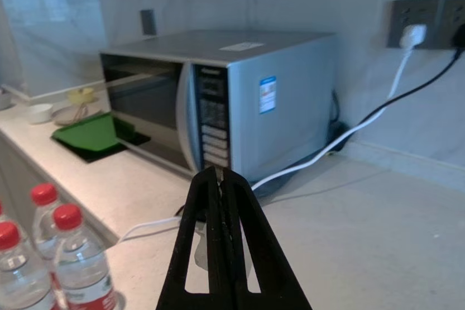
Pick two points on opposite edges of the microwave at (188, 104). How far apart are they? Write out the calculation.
Physical size ≈ 53.1 cm
Endpoints: (109, 102), (330, 108)
Size in the image = √((330 − 109)² + (108 − 102)²) = 221 px
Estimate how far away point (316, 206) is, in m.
0.701
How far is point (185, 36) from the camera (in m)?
0.922
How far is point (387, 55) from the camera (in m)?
0.706
